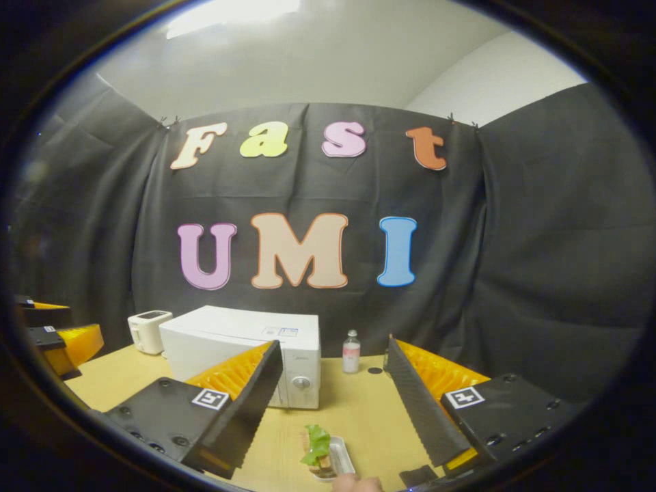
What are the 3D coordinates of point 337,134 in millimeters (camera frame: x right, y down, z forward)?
(39, -565, 865)

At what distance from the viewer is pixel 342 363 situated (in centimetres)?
72.7

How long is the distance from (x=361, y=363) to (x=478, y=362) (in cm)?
58.0

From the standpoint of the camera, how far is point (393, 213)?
2.790 feet

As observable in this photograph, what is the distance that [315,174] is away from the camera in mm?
845

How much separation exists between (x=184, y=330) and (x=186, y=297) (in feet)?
1.419

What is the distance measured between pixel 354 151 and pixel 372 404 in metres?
1.056

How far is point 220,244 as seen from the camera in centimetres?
79.2

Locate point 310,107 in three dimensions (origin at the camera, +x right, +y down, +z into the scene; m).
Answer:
(-0.095, -0.782, 0.883)

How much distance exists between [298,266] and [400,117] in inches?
38.12

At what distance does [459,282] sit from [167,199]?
4.574 ft

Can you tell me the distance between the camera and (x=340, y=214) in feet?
2.700

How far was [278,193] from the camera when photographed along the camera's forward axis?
82.4 cm

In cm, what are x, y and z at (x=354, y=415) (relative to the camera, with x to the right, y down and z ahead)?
(6.2, 50.4, 40.4)

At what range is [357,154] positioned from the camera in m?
0.862

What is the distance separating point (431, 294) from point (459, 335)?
0.321 meters

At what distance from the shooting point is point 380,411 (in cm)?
41.8

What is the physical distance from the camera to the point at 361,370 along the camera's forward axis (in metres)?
0.673
